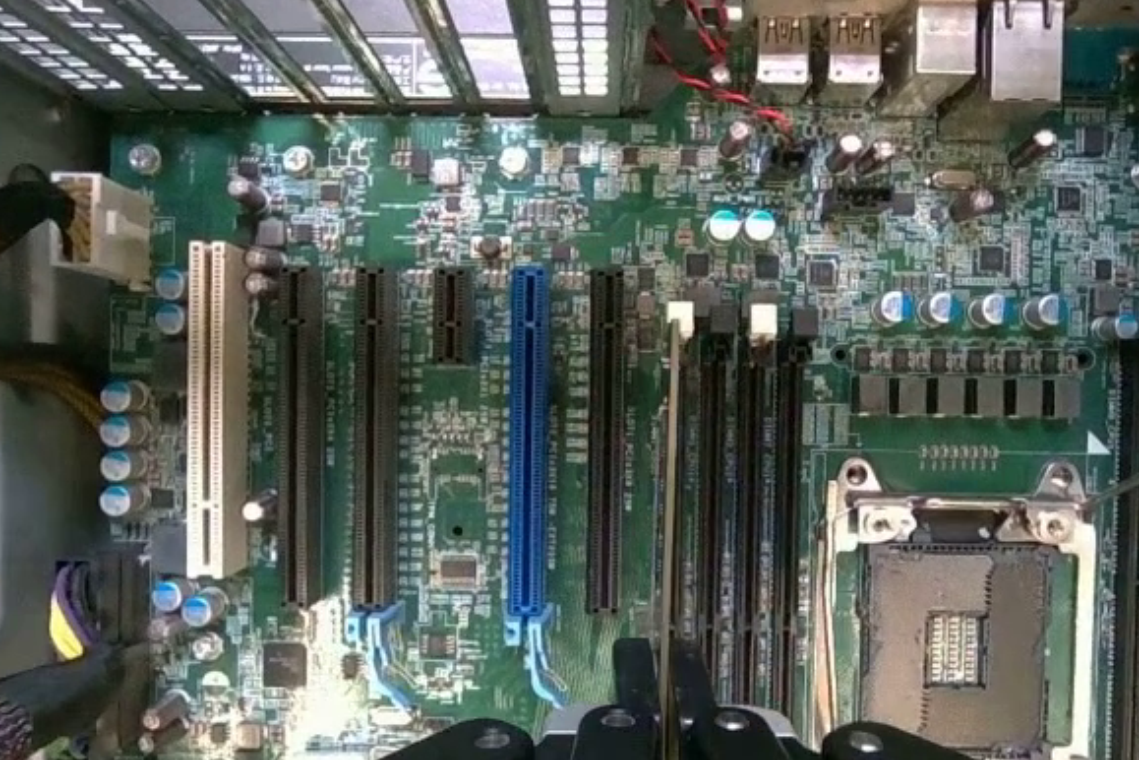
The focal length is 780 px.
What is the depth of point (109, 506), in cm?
20.0
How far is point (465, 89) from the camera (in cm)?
19.6
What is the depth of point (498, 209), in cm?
20.8
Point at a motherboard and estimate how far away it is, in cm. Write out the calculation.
Pixel: (488, 398)
Opposite edges: (110, 482), (1116, 436)
Span in pixels = √((1116 − 110)² + (482 − 436)²) = 1007 px
Actual span ≈ 27.2 cm
Depth = focal length × actual span ÷ span in pixels = 780 × 27.2 ÷ 1007 = 21.1 cm
